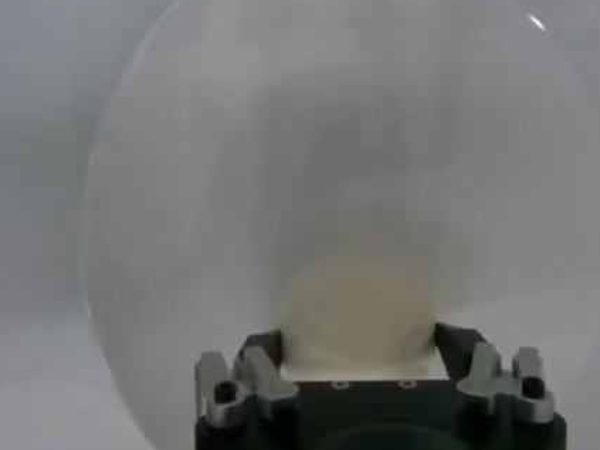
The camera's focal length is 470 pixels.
* **measured depth of the spot at pixel (x=356, y=389):** 6 inches.
* **measured depth of the held baozi near (x=352, y=305):** 9 inches.
* **measured depth of the spot at pixel (x=378, y=341):** 9 inches.
* **measured depth of the spot at pixel (x=414, y=352):** 9 inches.
